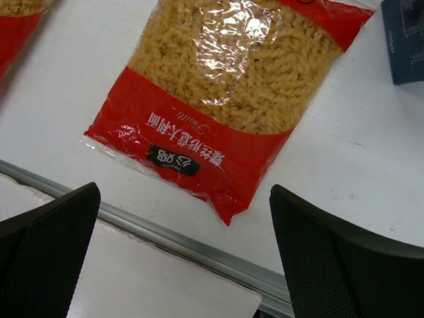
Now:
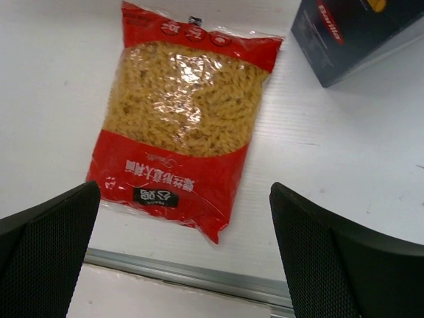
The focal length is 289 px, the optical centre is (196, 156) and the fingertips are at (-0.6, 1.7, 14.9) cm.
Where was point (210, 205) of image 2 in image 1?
[234, 185]
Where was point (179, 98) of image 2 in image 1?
[234, 55]
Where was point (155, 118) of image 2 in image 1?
[198, 72]
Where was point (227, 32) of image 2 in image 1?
out of view
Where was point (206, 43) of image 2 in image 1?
out of view
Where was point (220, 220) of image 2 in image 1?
[239, 203]
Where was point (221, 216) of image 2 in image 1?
[242, 199]
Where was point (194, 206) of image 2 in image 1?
[214, 181]
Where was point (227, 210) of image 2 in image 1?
[250, 195]
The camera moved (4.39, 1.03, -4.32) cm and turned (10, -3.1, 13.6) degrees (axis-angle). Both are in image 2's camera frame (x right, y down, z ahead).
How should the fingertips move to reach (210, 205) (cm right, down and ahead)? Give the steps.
Match in image 1: (234, 185)
Lens distortion: small
Without the rotation = (234, 185) rotated by (-10, 3.1, -13.6) degrees = (263, 225)
Parallax in x = 263 − 210 = 53 px
Pixels from centre = 263 − 196 = 67 px
Depth = (focal length × move right − pixels from centre × move ahead) / parallax = (289 × 4.39 − 67 × (-4.32)) / 53 = (1268.71 − (-289.44)) / 53 = 1558.15 / 53 = 29.4 cm
Right of the camera = (x − centre x) × depth / focal length = (210 − 196) × 29.4 / 289 = 1.4 cm
Down from the camera = (y − centre y) × depth / focal length = (205 − 156) × 29.4 / 289 = 5.0 cm
From the fingertips = (right, down, depth) − fingertips = (1.4, 5.0, 29.4) − (-0.6, 1.7, 14.9) = (2.0, 3.3, 14.5) cm
Is that point where the fingertips would close? no
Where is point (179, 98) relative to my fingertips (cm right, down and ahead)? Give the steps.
Match in image 1: (234, 55)
Lens distortion: small
Without the rotation = (234, 55) rotated by (-10, 3.1, -13.6) degrees = (230, 100)
Parallax in x = 230 − 179 = 51 px
Pixels from centre = 230 − 196 = 34 px
Depth = (focal length × move right − pixels from centre × move ahead) / parallax = (289 × 4.39 − 34 × (-4.32)) / 51 = (1268.71 − (-146.88)) / 51 = 1415.59 / 51 = 27.8 cm
Right of the camera = (x − centre x) × depth / focal length = (179 − 196) × 27.8 / 289 = -1.6 cm
Down from the camera = (y − centre y) × depth / focal length = (98 − 156) × 27.8 / 289 = -5.6 cm
From the fingertips = (right, down, depth) − fingertips = (-1.6, -5.6, 27.8) − (-0.6, 1.7, 14.9) = (-1.0, -7.3, 12.9) cm
Is that point where the fingertips would close? no
